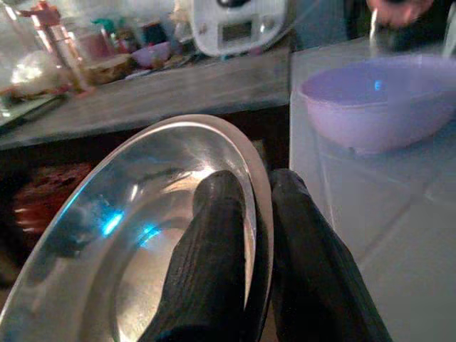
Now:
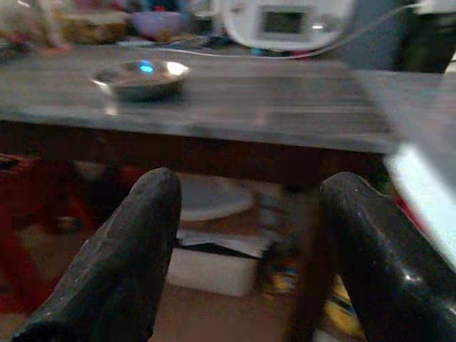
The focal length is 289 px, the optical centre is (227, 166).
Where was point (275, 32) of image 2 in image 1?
[233, 40]
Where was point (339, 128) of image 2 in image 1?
[249, 96]
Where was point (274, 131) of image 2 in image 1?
[207, 107]
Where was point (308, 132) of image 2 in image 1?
[228, 103]
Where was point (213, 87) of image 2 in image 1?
[181, 91]
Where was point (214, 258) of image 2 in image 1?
hidden
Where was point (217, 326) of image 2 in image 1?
hidden
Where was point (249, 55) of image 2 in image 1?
[218, 62]
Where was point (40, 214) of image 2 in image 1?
hidden
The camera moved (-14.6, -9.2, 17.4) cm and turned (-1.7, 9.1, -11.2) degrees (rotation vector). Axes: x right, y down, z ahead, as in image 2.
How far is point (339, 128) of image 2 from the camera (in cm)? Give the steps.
Match in image 1: (249, 96)
Lens distortion: small
Corrected for the turn = (249, 96) rotated by (1.7, -9.1, 11.2) degrees = (217, 88)
Shift in x = 217 − 339 = -122 px
Pixels from centre = 217 − 227 = -10 px
Depth = (focal length × move right − pixels from centre × move ahead) ÷ shift = (289 × (-14.6) − (-10) × 17.4) ÷ (-122) = (-4219.4 − (-174)) ÷ (-122) = -4045.4 ÷ (-122) = 33.2 cm
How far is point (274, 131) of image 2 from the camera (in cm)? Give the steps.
Match in image 1: (207, 107)
Lens distortion: small
Corrected for the turn = (207, 107) rotated by (1.7, -9.1, 11.2) degrees = (173, 89)
Shift in x = 173 − 274 = -101 px
Pixels from centre = 173 − 227 = -54 px
Depth = (focal length × move right − pixels from centre × move ahead) ÷ shift = (289 × (-14.6) − (-54) × 17.4) ÷ (-101) = (-4219.4 − (-939.6)) ÷ (-101) = -3279.8 ÷ (-101) = 32.5 cm
